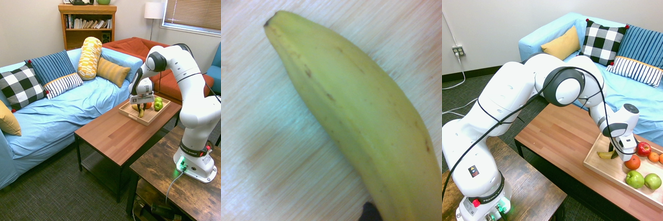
Measured from the camera, the pale tray floor at (238, 115) is 151 mm away.
The z-distance from the camera to the spot at pixel (268, 87) is 152 mm.
The range from the camera to the spot at pixel (439, 52) is 155 mm.
The estimated depth of the spot at pixel (230, 65) from the camera is 151 mm.
The direct distance between the spot at pixel (230, 65) and the pale tray floor at (238, 115) works out to 27 mm.
